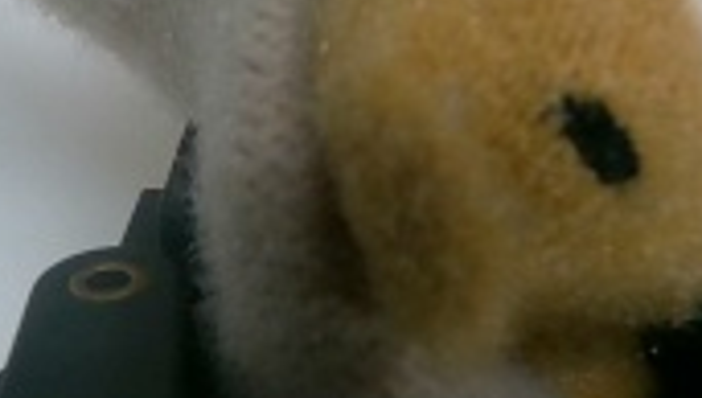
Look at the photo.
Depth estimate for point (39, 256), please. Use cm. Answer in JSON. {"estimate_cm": 14.1}
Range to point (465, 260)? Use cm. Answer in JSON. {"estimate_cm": 6.6}
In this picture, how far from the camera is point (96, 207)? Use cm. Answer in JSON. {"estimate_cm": 14.3}
